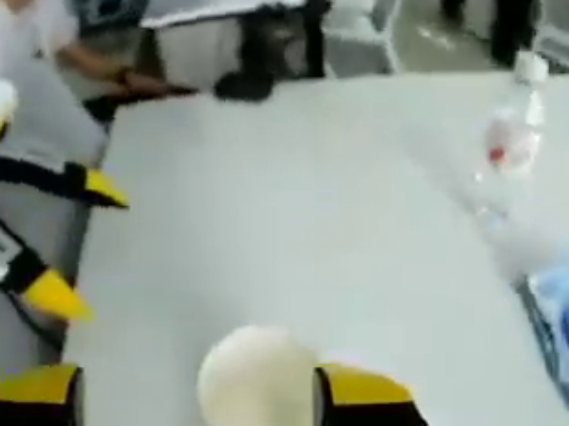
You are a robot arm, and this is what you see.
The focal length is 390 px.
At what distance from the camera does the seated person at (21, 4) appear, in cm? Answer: I'd say 64.0 cm.
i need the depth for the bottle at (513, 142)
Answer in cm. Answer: I'd estimate 32.7 cm.
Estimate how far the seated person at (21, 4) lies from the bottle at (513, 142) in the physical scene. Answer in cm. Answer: It comes to 95.5 cm.
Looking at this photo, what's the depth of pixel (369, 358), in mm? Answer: 278 mm.
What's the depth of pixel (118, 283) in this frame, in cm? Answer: Estimated at 31.9 cm.
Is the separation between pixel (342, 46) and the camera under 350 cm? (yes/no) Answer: yes
